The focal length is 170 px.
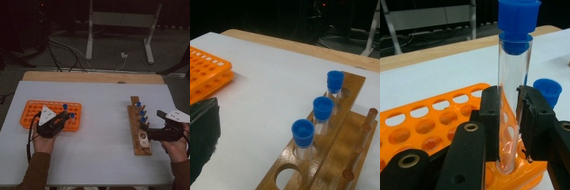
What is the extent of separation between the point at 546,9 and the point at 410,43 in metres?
1.380

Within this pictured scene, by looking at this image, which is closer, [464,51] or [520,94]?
[520,94]

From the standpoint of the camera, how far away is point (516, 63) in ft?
0.211

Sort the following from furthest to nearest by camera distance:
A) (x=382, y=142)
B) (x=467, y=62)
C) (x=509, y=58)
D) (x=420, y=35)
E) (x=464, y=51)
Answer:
1. (x=420, y=35)
2. (x=464, y=51)
3. (x=467, y=62)
4. (x=382, y=142)
5. (x=509, y=58)

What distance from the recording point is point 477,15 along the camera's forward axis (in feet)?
7.275

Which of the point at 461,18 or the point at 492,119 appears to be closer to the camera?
the point at 492,119

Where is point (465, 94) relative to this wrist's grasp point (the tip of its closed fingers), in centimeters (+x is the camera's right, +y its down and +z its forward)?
(-3.2, -0.8, 9.1)

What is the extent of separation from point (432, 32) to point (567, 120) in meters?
2.131

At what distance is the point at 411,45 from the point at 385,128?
185.9cm

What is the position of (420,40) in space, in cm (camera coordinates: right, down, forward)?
(-58.7, -60.4, 195.5)

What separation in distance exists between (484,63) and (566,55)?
7.97 inches

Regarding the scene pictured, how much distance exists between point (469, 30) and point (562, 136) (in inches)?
90.32

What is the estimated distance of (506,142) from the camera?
0.295ft

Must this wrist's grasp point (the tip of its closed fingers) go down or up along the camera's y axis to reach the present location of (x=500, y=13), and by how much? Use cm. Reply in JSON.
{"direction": "up", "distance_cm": 3.6}

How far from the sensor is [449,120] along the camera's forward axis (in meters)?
0.176

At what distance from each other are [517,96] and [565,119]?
0.198 m

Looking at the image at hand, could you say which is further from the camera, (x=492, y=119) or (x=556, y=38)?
(x=556, y=38)

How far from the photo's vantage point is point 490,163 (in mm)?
125

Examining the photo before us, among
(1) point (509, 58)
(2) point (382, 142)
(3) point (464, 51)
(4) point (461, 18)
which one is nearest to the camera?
(1) point (509, 58)

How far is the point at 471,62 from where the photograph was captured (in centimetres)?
35.7

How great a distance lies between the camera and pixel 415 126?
0.166 meters

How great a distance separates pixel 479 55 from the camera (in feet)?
1.237

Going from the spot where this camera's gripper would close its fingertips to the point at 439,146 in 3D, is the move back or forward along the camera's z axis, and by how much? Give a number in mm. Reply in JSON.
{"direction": "forward", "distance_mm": 42}

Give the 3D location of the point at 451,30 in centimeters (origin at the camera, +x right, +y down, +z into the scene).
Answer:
(-28.5, -80.8, 219.2)

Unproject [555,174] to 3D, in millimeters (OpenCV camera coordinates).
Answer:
(31, 31, 63)

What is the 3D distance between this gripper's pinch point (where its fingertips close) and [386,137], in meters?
0.112

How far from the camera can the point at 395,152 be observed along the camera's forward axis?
0.484 ft
